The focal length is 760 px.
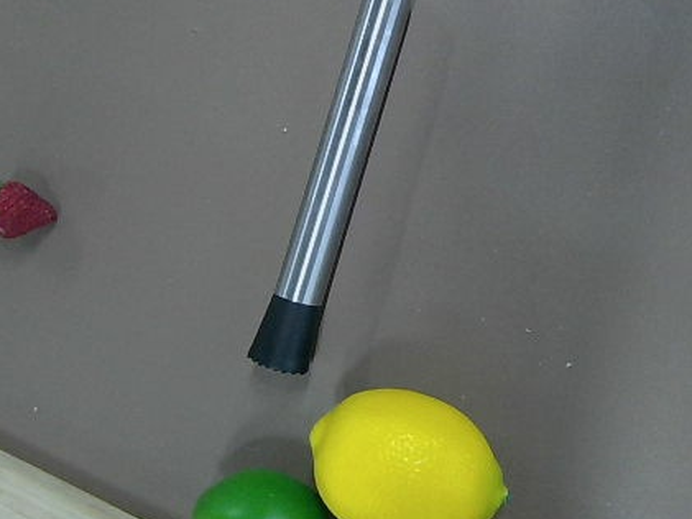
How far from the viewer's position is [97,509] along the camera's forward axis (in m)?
0.428

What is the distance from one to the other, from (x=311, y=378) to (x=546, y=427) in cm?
12.2

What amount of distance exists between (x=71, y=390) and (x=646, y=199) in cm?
33.0

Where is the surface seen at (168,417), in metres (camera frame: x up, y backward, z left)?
(-0.086, -0.429, 0.097)

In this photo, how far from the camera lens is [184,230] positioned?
1.397ft

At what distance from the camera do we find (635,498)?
1.173ft

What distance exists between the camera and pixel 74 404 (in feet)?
1.465

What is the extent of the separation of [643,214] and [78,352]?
0.316 meters

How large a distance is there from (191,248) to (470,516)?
203 millimetres

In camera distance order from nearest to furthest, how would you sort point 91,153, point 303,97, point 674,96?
point 674,96
point 303,97
point 91,153

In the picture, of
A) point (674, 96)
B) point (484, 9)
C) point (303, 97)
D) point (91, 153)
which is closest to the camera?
point (674, 96)

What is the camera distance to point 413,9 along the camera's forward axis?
15.29 inches

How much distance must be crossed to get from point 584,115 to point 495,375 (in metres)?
0.135

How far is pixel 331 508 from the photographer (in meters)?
0.348

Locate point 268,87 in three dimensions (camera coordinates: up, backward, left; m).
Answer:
(0.094, -0.411, 0.042)

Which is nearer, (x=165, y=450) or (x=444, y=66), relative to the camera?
(x=444, y=66)

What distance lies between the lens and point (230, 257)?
418 mm

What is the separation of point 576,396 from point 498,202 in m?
0.101

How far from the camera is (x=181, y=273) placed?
1.399 ft

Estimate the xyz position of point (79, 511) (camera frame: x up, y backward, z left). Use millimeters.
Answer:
(-136, -428, 143)

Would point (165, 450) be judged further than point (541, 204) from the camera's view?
Yes

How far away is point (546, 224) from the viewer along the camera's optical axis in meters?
0.369

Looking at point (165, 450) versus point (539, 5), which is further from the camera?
point (165, 450)
